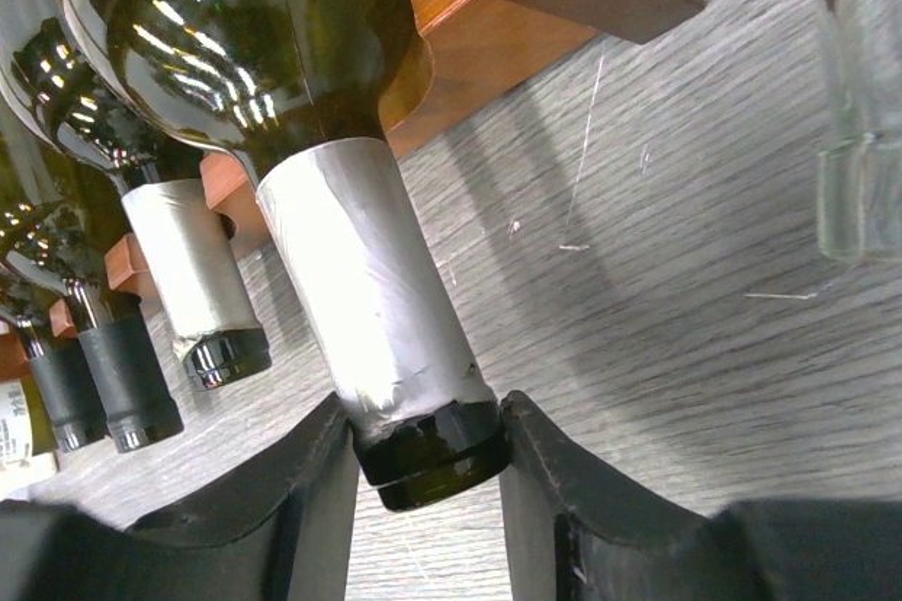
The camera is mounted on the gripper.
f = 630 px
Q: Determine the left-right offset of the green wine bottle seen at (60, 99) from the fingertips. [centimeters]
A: 11.9 left
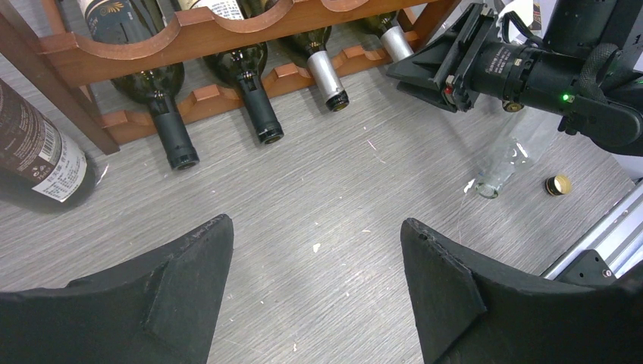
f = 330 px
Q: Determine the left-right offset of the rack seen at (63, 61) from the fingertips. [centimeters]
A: 17.8 left
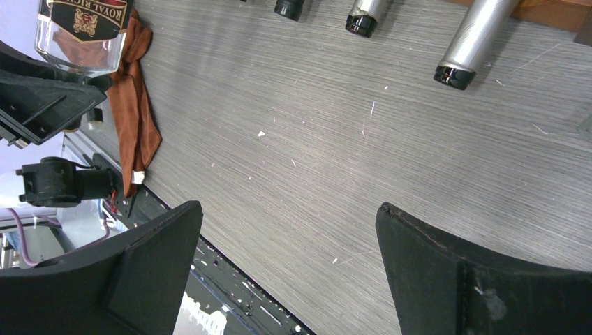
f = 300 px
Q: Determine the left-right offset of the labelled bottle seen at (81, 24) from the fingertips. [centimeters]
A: 18.2 left
